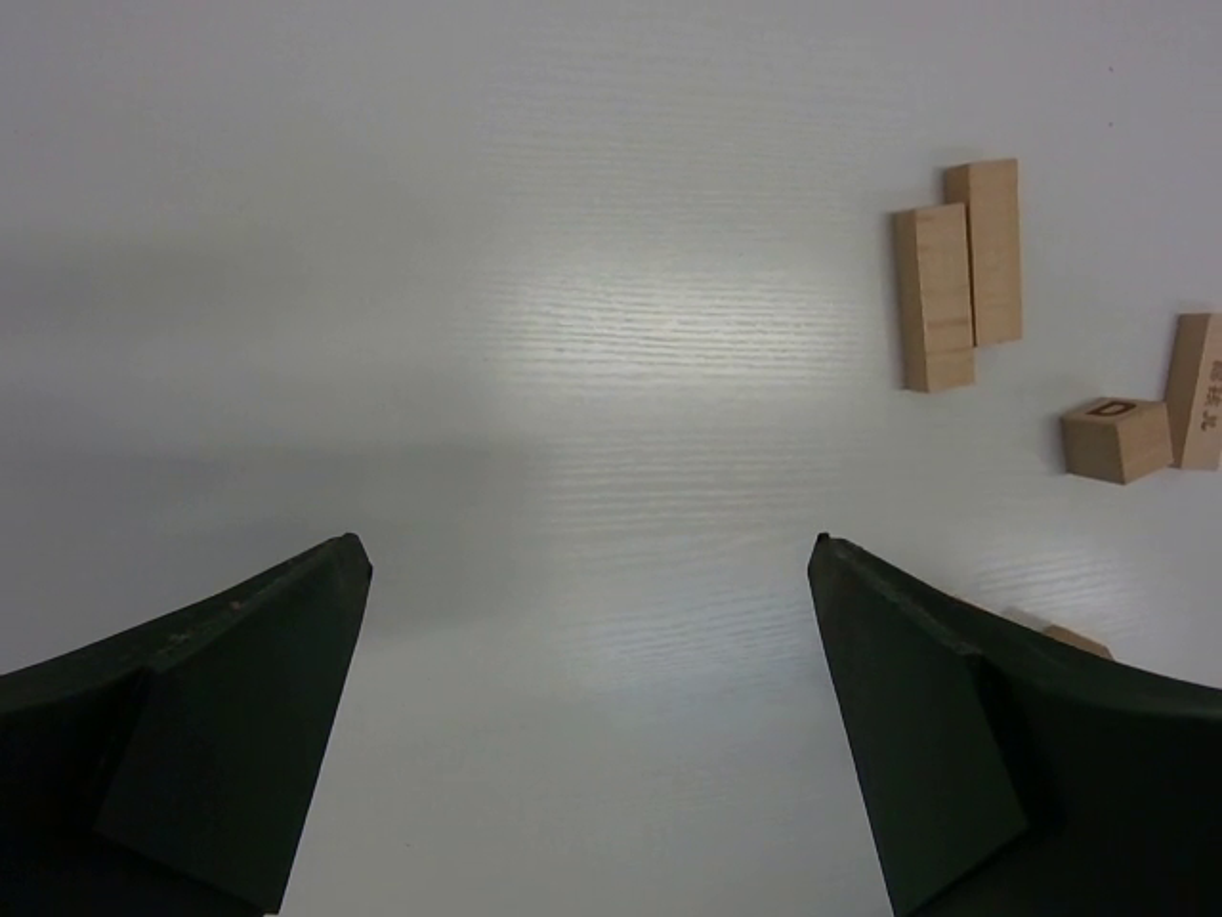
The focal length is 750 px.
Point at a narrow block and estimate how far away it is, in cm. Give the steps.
Location: (986, 186)
Endpoints: (979, 162), (988, 344)
Apparent size = √((988 − 979)² + (344 − 162)²) = 182 px
Real size ≈ 7.4 cm
Depth = focal length × real size ÷ apparent size = 750 × 7.4 ÷ 182 = 30.5 cm
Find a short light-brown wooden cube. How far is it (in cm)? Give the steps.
Location: (1117, 438)
Endpoints: (1116, 400), (1116, 482)
Apparent size = 482 − 400 = 82 px
Real size ≈ 3.9 cm
Depth = focal length × real size ÷ apparent size = 750 × 3.9 ÷ 82 = 35.7 cm
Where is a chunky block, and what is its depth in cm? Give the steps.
Location: (1186, 409)
Endpoints: (1193, 314), (1193, 469)
Apparent size = 469 − 314 = 155 px
Real size ≈ 7.5 cm
Depth = focal length × real size ÷ apparent size = 750 × 7.5 ÷ 155 = 36.3 cm
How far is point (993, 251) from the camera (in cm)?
30.9
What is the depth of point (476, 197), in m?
0.262
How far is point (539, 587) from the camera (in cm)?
29.1
